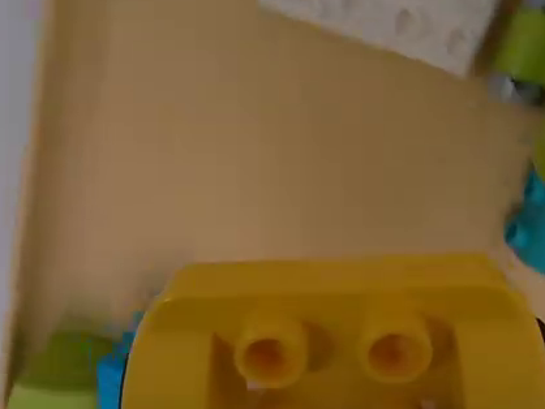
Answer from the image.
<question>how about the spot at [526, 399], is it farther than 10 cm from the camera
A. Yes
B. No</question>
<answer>B</answer>
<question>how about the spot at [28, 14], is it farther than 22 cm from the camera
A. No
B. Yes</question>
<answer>A</answer>
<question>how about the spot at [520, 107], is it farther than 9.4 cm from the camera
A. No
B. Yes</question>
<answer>B</answer>
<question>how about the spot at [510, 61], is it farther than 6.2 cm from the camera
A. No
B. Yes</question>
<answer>B</answer>
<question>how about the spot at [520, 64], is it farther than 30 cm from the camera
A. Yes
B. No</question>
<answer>B</answer>
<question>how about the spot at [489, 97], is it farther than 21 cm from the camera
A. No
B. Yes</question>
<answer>A</answer>
